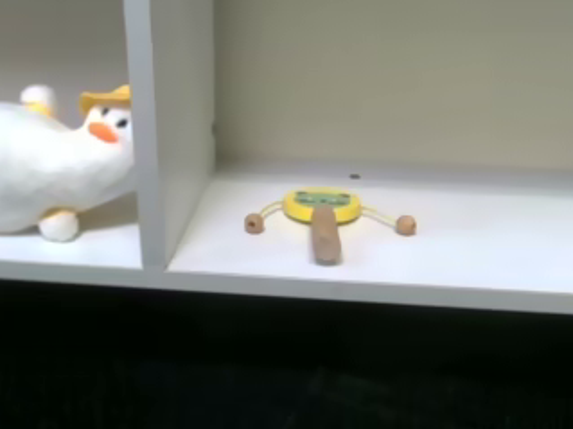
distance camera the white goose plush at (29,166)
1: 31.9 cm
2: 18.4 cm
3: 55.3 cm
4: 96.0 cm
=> 1
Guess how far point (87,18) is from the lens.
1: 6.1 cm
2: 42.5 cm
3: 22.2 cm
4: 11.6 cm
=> 2
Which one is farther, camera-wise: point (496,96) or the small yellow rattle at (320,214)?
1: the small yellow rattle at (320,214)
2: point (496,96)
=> 2
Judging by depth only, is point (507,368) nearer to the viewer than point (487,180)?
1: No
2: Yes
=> 2
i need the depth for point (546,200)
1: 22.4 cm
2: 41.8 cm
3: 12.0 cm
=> 2
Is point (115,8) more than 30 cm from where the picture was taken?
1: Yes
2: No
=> 1
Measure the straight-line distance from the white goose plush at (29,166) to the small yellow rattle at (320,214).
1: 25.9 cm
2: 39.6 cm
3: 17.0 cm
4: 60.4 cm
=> 3
